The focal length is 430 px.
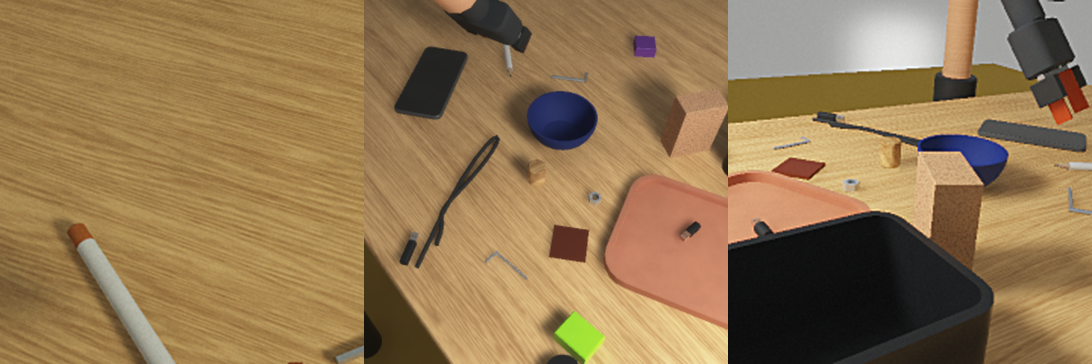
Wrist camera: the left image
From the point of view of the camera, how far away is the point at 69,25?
387 mm

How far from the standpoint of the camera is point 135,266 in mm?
234

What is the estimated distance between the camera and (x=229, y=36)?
1.205ft

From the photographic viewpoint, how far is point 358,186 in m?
0.26

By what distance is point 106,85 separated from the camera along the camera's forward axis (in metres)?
0.33

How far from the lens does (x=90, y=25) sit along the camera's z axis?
386 mm

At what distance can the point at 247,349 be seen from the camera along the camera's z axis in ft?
0.66

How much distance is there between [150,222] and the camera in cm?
25.1
